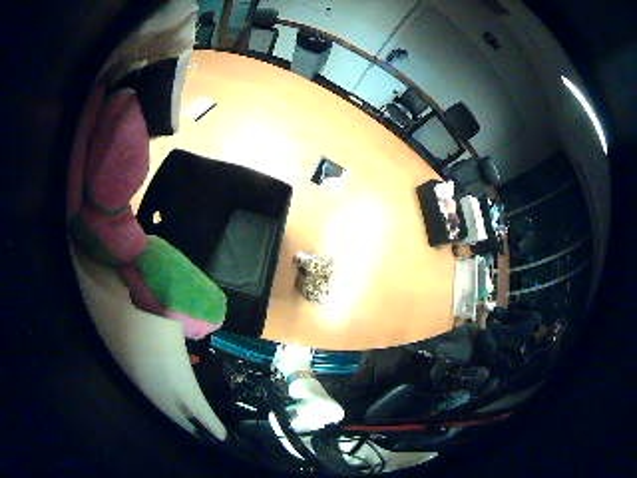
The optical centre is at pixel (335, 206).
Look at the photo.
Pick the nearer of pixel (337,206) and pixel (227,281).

pixel (227,281)

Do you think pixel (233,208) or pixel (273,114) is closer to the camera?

pixel (233,208)

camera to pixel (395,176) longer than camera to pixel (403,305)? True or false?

True

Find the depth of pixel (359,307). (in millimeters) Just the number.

507

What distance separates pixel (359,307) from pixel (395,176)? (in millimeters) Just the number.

728

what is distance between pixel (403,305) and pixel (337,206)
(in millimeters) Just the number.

572

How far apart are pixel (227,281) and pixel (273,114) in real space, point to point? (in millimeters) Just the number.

751

